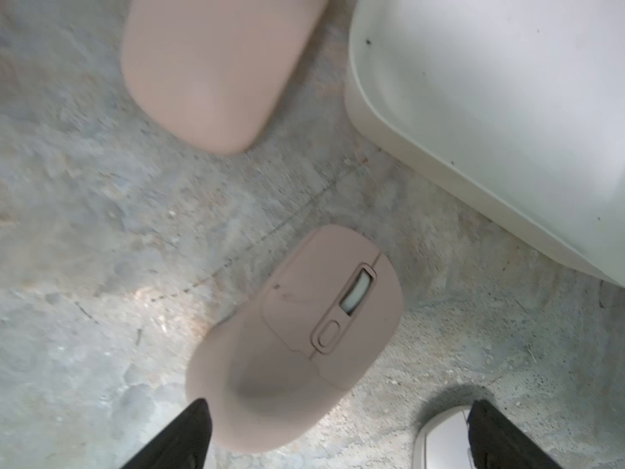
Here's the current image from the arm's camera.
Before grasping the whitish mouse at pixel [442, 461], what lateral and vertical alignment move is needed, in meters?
Right: 0.054 meters, down: 0.067 meters.

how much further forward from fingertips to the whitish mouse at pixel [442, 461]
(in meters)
0.026 meters.

